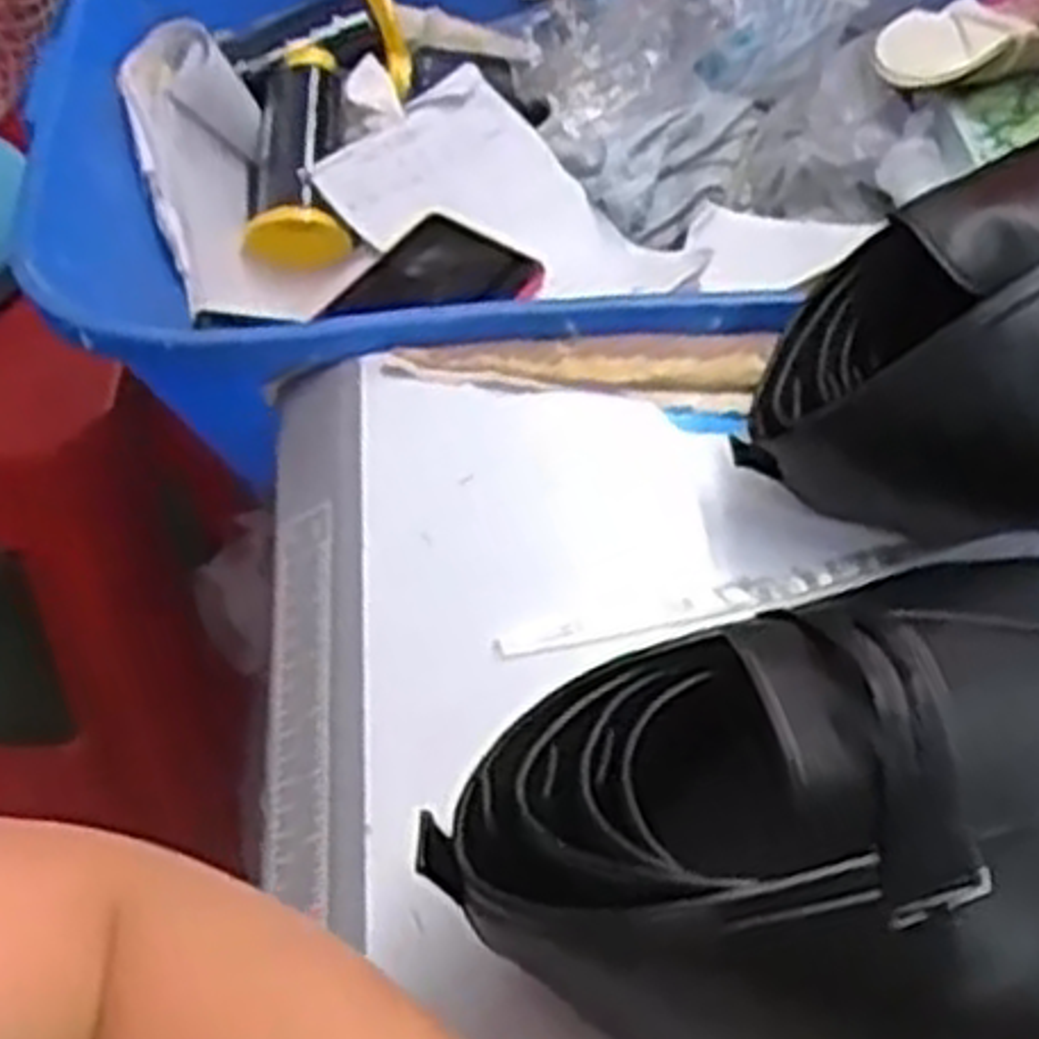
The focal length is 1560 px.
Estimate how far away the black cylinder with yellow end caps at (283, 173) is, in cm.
94.1
